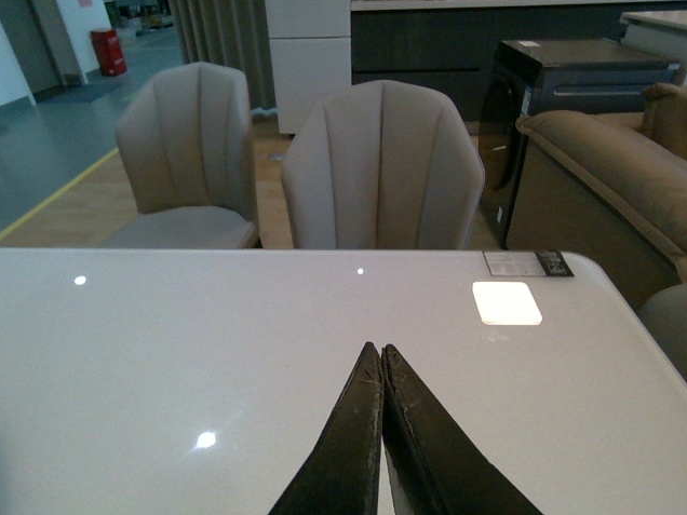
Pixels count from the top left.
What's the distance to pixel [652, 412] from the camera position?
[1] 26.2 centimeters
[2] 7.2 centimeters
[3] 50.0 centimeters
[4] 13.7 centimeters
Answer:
[3] 50.0 centimeters
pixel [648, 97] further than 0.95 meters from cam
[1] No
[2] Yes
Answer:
[2] Yes
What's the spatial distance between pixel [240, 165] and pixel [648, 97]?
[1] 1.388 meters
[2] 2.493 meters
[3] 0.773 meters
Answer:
[1] 1.388 meters
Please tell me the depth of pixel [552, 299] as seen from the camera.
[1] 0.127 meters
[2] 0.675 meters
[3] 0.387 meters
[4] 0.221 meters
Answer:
[2] 0.675 meters
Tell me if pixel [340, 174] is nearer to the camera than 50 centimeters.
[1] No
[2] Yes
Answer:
[1] No
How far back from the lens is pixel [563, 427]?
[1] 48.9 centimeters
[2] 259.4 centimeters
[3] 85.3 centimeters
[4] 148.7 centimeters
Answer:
[1] 48.9 centimeters
